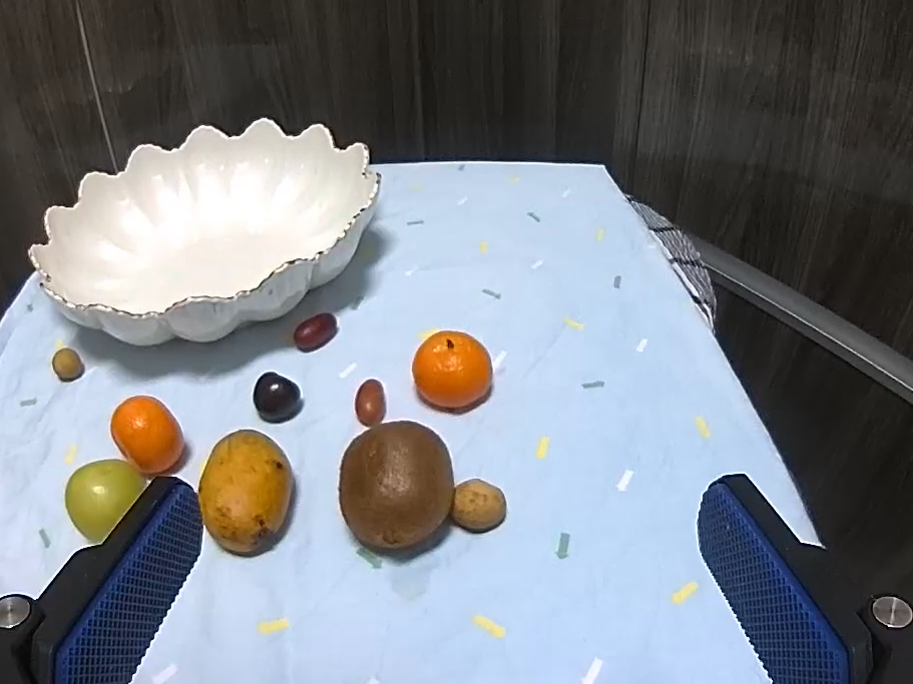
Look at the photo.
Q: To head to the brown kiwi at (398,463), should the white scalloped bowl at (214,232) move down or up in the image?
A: down
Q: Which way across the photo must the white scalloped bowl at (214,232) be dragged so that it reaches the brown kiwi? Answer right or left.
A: right
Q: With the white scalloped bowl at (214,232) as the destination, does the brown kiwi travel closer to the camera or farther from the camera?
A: farther
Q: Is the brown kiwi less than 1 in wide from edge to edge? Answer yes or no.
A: No
